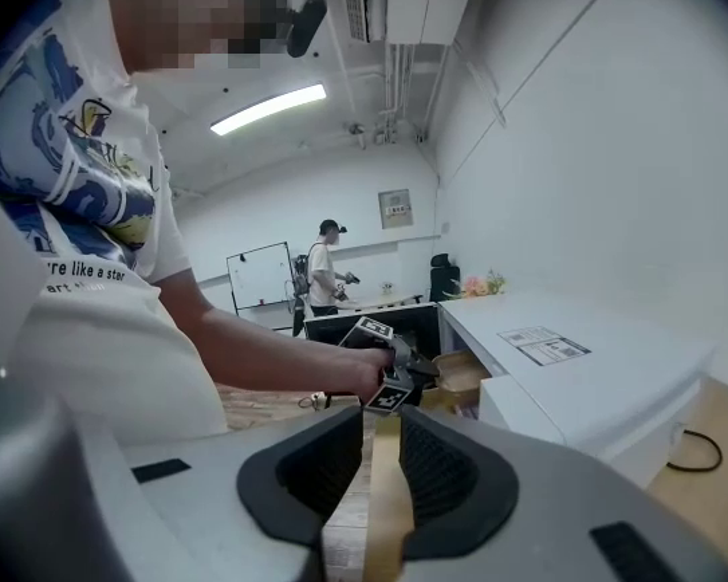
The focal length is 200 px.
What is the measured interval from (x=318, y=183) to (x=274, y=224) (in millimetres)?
931

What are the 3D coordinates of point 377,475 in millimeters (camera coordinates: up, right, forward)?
(-325, 17, 277)

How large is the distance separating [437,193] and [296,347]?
3.164 metres

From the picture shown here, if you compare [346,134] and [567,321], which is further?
[346,134]

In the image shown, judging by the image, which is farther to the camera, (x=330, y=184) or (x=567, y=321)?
(x=330, y=184)

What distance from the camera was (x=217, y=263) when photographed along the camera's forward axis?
3167 mm

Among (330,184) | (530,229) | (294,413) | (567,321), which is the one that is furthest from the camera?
(330,184)

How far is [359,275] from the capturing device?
9.948 ft

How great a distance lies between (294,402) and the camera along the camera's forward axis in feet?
5.538

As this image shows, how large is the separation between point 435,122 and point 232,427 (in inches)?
160.40

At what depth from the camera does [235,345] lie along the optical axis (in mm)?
240

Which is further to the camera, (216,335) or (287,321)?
(287,321)

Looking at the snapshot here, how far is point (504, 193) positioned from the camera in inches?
48.70

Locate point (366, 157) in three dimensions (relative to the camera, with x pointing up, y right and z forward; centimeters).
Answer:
(202.7, 1.2, 279.8)

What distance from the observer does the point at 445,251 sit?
2808mm

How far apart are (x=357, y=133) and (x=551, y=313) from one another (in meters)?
2.801

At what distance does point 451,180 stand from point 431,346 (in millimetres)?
2510

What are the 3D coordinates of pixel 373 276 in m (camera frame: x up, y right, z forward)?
(0.212, 0.139, 3.022)

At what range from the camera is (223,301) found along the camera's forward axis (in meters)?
3.231

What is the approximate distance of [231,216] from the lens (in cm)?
306.3

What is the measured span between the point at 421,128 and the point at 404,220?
1.425 m

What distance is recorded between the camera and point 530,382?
119 mm

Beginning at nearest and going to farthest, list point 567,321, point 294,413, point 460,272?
point 567,321
point 294,413
point 460,272
